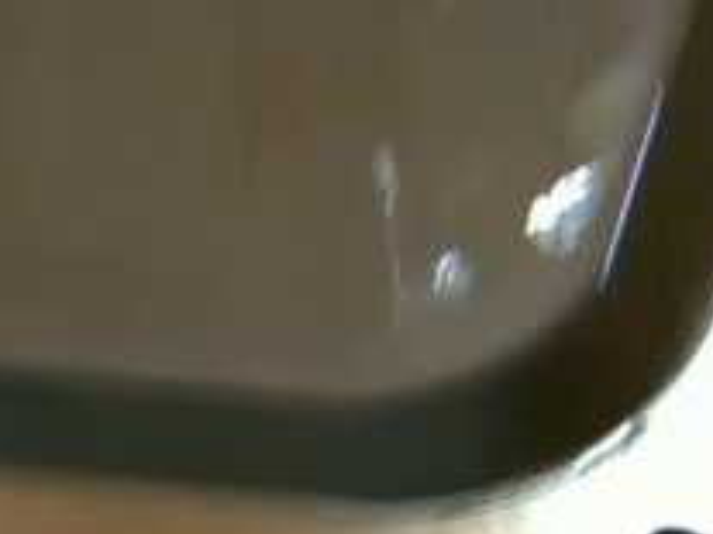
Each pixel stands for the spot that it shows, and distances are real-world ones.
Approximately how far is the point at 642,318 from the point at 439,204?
0.034 m

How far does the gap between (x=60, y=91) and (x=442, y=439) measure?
0.083 meters

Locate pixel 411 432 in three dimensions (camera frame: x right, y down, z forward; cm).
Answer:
(0.8, 2.6, 19.0)

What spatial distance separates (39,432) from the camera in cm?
18.6

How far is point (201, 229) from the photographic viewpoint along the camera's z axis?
16.9 cm

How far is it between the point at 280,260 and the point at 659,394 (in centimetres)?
5.7

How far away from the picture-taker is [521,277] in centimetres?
17.8

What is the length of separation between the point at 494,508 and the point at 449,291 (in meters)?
0.036

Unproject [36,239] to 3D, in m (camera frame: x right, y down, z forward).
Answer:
(-0.049, -0.004, 0.168)

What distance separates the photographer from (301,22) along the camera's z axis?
0.151m

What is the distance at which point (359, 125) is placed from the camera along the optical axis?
161 millimetres

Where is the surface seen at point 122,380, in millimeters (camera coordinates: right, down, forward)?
(-39, 19, 186)

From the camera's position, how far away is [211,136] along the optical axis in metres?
0.160

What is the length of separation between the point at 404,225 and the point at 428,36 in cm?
3.0

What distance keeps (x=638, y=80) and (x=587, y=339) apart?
4.2cm

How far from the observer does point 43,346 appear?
180 millimetres

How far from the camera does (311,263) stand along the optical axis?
17.4cm

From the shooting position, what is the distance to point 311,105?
0.159 m
